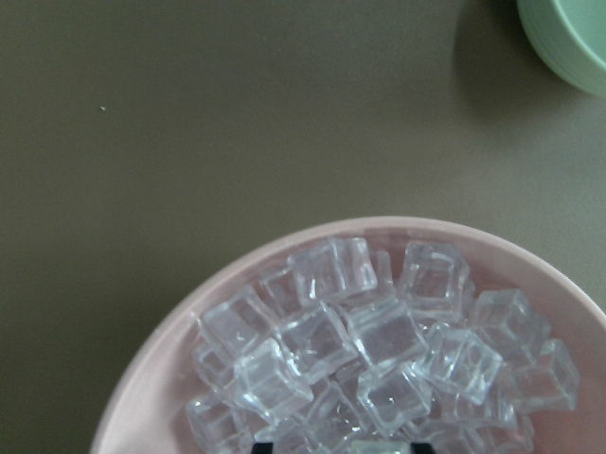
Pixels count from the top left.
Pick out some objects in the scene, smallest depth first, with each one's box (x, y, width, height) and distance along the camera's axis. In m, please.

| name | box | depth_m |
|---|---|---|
| pink bowl | [91, 217, 515, 237] | 0.170 |
| clear plastic cube | [202, 286, 71, 72] | 0.177 |
| clear plastic cube | [288, 237, 89, 67] | 0.177 |
| clear plastic cube | [259, 267, 46, 54] | 0.178 |
| clear plastic cube | [192, 342, 42, 51] | 0.178 |
| clear plastic cube | [234, 338, 79, 87] | 0.179 |
| clear plastic cube | [277, 304, 80, 80] | 0.180 |
| clear plastic cube | [413, 324, 90, 81] | 0.182 |
| clear plastic cube | [347, 297, 80, 70] | 0.182 |
| clear plastic cube | [186, 392, 67, 62] | 0.183 |
| clear plastic cube | [468, 289, 83, 75] | 0.184 |
| clear plastic cube | [358, 363, 74, 74] | 0.185 |
| clear plastic cube | [305, 384, 61, 69] | 0.185 |
| light green bowl | [517, 0, 89, 97] | 0.195 |

